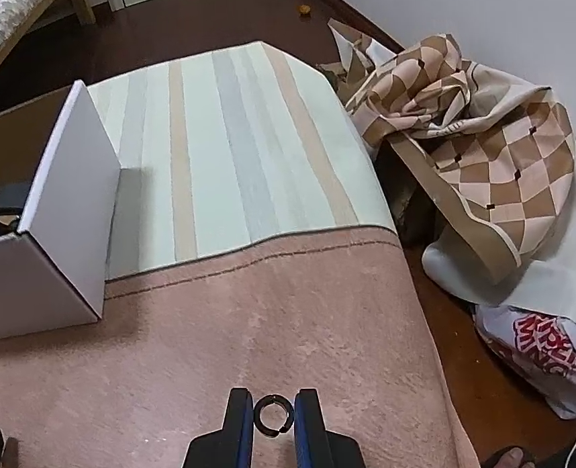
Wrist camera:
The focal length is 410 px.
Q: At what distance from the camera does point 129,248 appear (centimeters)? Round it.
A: 21 centimetres
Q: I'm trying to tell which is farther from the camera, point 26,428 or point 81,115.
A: point 81,115
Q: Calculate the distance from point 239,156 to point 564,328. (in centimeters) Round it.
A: 42 centimetres
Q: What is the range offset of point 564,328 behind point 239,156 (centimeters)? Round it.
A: 16 centimetres
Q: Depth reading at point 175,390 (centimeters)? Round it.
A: 16 centimetres
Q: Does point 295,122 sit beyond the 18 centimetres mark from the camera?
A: yes
